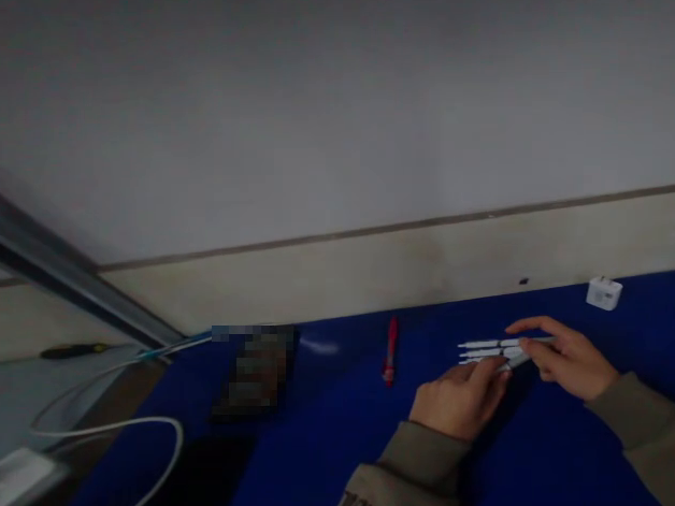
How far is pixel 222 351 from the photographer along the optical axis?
61.5cm

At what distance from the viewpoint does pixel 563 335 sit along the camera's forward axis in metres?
0.312

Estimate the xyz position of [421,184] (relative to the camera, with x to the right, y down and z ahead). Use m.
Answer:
(0.100, -0.110, 0.415)

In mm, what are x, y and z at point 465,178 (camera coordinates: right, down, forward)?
(150, -120, 399)

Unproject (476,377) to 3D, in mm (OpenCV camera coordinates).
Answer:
(132, 163, 317)

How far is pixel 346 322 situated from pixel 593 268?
405mm

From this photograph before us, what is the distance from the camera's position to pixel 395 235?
1.688 ft

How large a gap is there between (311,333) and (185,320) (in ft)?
0.725

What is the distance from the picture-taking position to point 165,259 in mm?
563

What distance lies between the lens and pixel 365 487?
0.299 m

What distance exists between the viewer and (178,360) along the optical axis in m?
0.648

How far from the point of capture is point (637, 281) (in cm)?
43.4

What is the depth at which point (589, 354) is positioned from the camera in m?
0.284

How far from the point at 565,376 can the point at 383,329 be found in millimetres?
281

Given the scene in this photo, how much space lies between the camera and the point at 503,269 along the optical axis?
1.608 ft

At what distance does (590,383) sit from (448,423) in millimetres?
142
